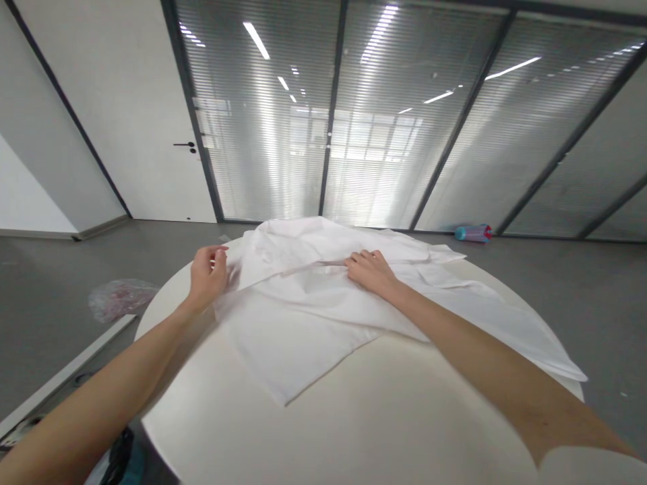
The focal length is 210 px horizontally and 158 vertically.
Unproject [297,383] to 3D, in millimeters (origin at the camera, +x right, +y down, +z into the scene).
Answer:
(-35, 254, 289)

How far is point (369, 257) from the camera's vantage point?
439mm

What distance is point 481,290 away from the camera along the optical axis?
0.495m

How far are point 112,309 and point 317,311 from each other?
1.427 m

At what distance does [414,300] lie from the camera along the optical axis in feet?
1.158

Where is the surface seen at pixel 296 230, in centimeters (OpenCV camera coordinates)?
(-6.2, -3.6, 50.4)

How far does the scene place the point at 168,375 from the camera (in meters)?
0.286

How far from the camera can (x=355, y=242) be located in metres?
0.503

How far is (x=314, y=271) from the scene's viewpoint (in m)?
0.453

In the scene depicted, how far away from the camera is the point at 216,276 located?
1.205ft

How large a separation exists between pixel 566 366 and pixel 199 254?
24.23 inches

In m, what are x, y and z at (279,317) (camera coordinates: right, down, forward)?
(-0.080, 0.182, 0.389)

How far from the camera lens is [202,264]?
0.373 meters

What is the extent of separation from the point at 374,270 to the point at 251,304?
0.816ft

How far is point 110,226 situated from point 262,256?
2.975m

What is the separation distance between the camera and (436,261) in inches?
23.67
